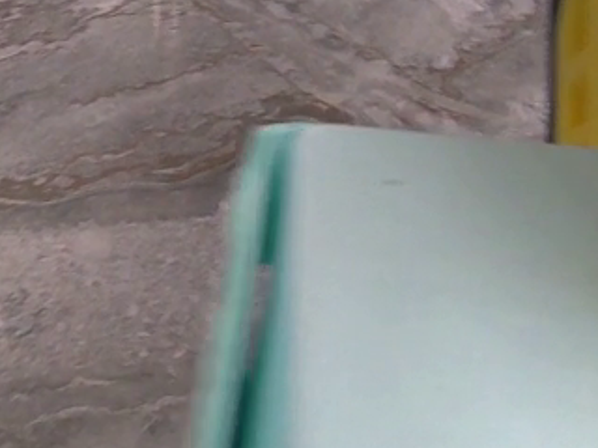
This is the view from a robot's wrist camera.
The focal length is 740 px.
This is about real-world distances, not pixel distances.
(1) Give an estimate of the distance between pixel [428, 88] and pixel [25, 292].
Solution: around 0.163 metres
(2) In this picture, how far from the camera is pixel [428, 88]?
Solution: around 0.274 metres
(3) Tell me the distance from the viewpoint to pixel [580, 200].
Solution: around 0.065 metres
(4) Check whether pixel [432, 28] lies at a greater depth than pixel [25, 292]. (Y/N)
Solution: Y
(5) Is pixel [170, 133] in front of pixel [167, 333], as seen from the camera? (Y/N)
Solution: N
